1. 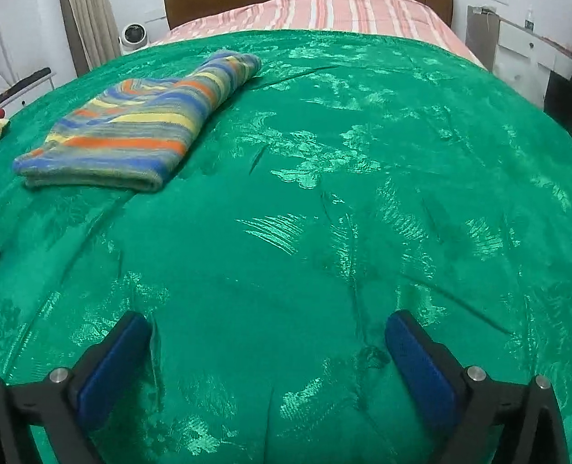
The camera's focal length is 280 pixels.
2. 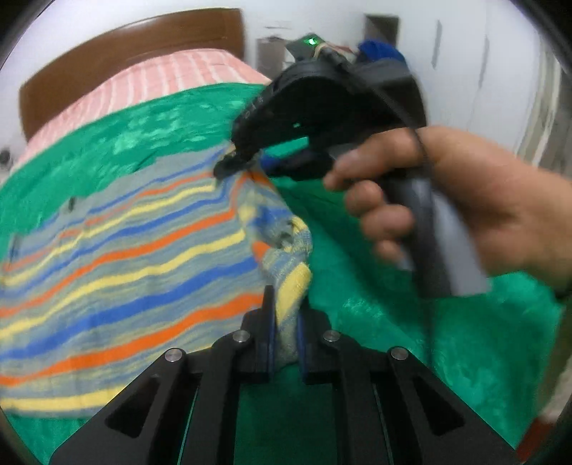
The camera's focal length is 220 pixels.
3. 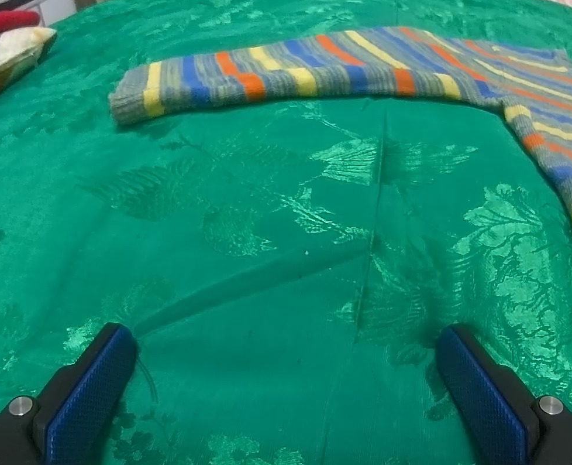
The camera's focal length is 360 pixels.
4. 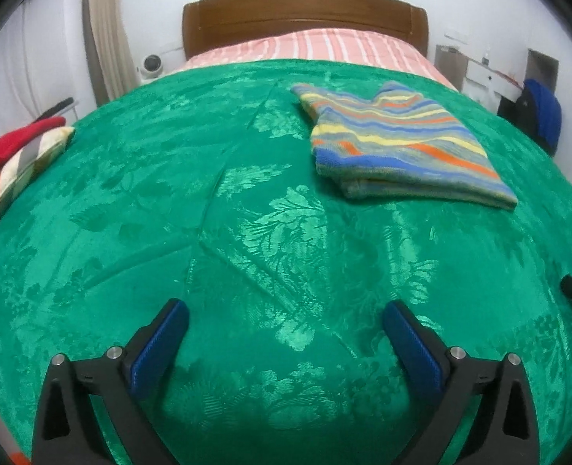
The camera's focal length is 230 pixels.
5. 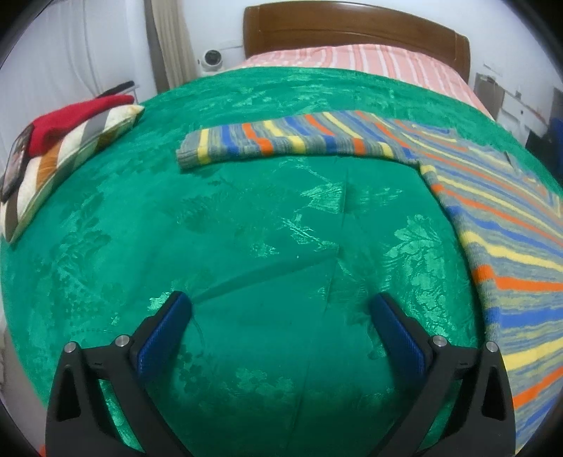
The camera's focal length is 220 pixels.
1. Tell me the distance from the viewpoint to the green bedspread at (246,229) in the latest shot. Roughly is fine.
About 123 millimeters
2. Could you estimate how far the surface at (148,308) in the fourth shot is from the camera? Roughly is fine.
About 89 millimeters
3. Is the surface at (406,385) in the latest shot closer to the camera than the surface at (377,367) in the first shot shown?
Yes
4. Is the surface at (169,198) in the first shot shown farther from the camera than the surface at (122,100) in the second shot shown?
No
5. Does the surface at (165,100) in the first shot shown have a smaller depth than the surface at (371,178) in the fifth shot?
No
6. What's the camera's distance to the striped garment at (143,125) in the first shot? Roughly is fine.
About 199 millimeters
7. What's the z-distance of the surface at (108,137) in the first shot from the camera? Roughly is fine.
About 195 millimeters
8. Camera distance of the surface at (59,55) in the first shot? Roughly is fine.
About 1259 millimeters
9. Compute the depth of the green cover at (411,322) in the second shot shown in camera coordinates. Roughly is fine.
About 121 millimeters
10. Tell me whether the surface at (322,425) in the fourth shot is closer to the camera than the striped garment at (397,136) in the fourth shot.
Yes
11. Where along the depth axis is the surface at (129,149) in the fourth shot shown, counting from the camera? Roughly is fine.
About 211 millimeters
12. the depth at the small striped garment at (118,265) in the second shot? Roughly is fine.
About 127 millimeters
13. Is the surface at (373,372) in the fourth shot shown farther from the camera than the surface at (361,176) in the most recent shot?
No
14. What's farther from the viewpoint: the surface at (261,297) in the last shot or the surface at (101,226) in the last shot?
The surface at (101,226) in the last shot
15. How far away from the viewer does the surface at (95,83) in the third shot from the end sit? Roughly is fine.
About 234 millimeters
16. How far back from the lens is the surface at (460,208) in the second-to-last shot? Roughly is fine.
About 135 millimeters
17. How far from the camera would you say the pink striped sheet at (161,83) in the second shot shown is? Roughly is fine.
About 799 millimeters
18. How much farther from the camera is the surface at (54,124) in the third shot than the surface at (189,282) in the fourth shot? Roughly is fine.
92 millimeters
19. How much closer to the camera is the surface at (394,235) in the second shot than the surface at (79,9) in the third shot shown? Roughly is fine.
1378 millimeters
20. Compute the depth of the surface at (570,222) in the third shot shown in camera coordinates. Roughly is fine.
About 113 millimeters
